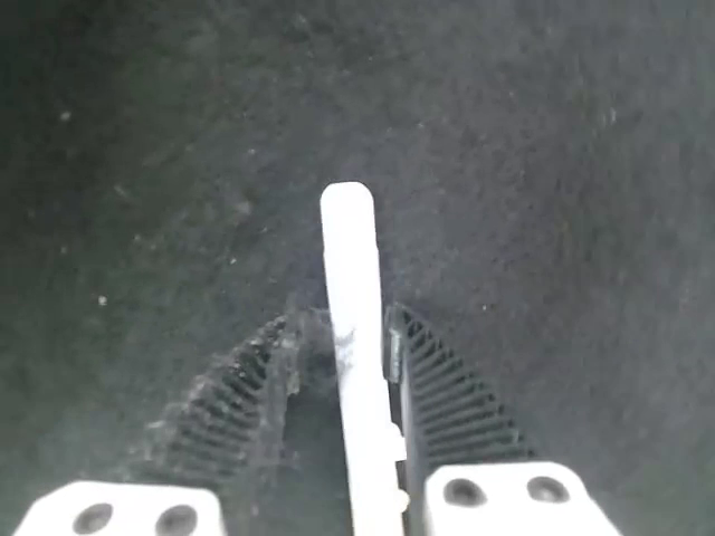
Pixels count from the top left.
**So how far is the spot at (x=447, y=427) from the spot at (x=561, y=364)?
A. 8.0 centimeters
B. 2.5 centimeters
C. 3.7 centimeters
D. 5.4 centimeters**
A.

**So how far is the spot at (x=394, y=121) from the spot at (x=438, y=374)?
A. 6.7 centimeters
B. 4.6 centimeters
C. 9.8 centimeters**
A.

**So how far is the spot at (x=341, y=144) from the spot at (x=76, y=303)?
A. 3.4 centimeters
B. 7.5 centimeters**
B.

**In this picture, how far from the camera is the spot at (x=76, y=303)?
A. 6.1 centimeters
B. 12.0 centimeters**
B.

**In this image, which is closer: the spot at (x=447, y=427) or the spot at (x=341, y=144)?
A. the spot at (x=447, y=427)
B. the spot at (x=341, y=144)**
A.

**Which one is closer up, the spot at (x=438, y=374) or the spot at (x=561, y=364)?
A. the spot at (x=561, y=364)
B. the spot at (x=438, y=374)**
B.

